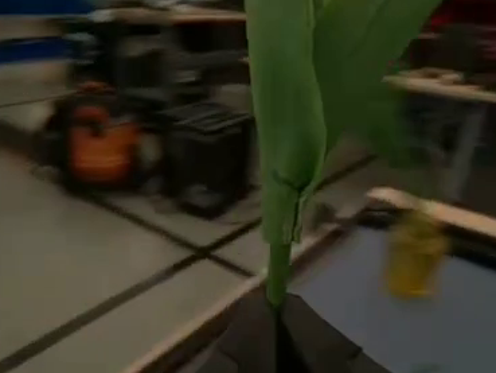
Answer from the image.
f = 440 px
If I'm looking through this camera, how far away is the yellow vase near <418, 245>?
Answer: ~53.8 cm
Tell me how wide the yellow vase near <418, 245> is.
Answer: ~6.4 cm
